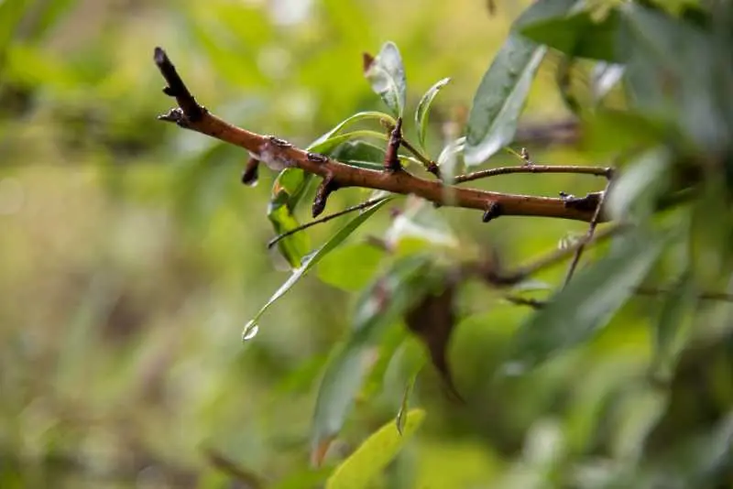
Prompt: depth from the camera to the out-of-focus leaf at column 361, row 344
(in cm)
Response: 53.4cm

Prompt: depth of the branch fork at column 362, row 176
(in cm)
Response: 42.3cm

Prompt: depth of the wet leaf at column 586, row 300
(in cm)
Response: 47.4cm

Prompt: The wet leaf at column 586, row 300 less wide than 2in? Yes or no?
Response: yes

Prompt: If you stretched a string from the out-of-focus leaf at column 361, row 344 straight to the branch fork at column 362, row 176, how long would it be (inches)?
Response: 4.9in

